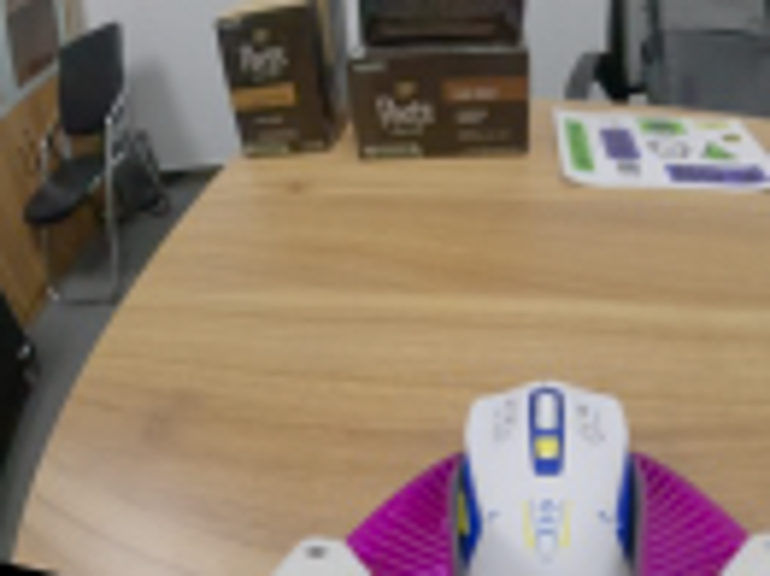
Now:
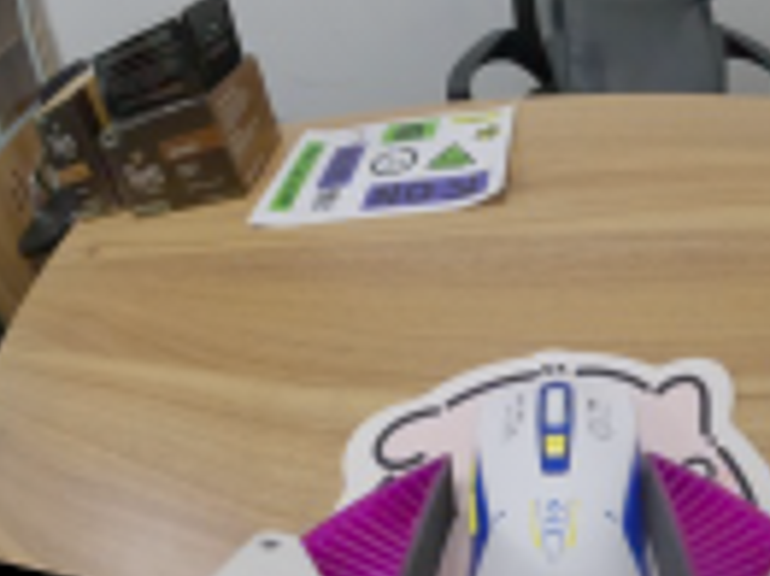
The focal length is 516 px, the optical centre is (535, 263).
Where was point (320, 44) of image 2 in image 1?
hidden
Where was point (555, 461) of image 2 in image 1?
moved
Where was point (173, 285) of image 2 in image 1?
[491, 225]
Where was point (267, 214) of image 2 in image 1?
[576, 173]
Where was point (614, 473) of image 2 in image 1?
moved
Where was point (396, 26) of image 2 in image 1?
hidden
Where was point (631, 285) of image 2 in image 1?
out of view
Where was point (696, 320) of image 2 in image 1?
out of view
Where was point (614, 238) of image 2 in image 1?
out of view
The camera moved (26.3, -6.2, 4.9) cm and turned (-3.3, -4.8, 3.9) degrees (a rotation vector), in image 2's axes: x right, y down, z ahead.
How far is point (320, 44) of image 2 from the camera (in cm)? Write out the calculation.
In image 1: hidden, so can't triangulate
Depth ≈ 146.6 cm
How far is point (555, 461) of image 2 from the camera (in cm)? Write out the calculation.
In image 1: it moved, so can't triangulate
Depth ≈ 16.4 cm
